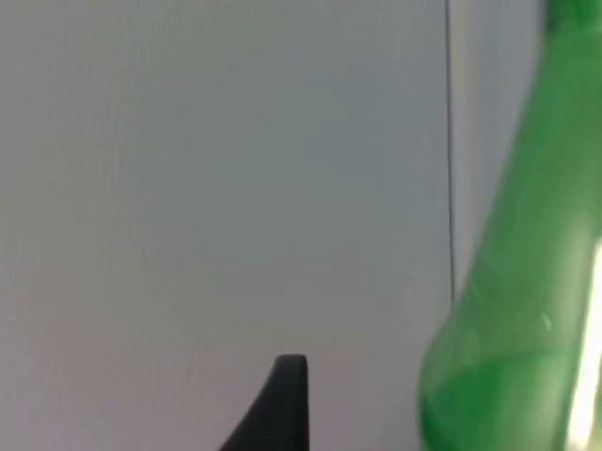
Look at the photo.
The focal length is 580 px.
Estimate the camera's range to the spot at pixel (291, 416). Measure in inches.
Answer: 3.5
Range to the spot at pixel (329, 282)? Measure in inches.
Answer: 10.3
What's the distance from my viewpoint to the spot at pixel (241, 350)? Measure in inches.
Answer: 9.7
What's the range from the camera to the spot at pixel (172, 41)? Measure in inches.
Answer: 8.0
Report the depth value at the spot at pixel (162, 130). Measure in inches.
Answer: 8.2
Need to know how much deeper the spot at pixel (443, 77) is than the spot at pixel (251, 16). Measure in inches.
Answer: 1.9
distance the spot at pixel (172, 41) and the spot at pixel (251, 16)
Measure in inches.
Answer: 1.2
